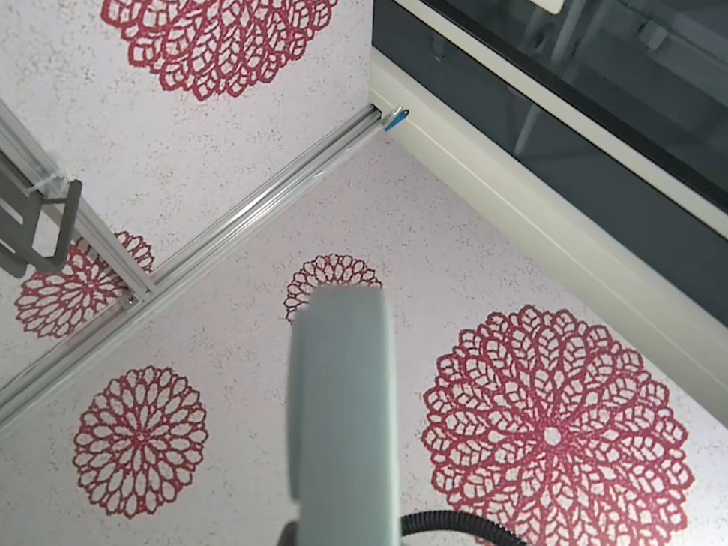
I'd like to know the distance between pixel 210,441 and pixel 28,93. Use mm. No need to be exact. Digits only.
Answer: 504
I'd like to know the distance between pixel 487,267 and pixel 698,26. Use mm. No need to be exact. Digits only.
Answer: 1701
I'd like to know the distance between pixel 283,157 and pixel 118,304. Use mm. No need to be exact. Digits only.
Answer: 365
What is the distance between the camera and pixel 283,157, in mm? No need to be exact. Digits only.
Answer: 895
Which one is more in the foreground, pixel 487,267 or pixel 175,109?
Answer: pixel 175,109
Does pixel 210,441 appear deeper in the image than pixel 28,93?
Answer: Yes.
